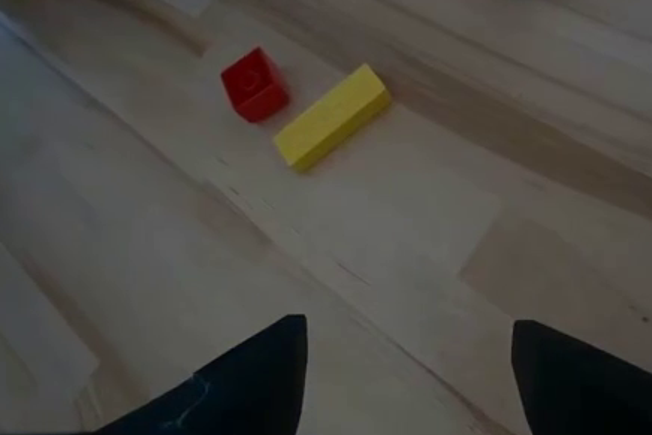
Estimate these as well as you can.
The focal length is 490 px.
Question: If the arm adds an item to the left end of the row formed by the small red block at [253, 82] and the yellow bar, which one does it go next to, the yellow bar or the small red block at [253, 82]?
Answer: The small red block.

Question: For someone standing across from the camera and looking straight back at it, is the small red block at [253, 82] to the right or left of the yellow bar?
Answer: Right.

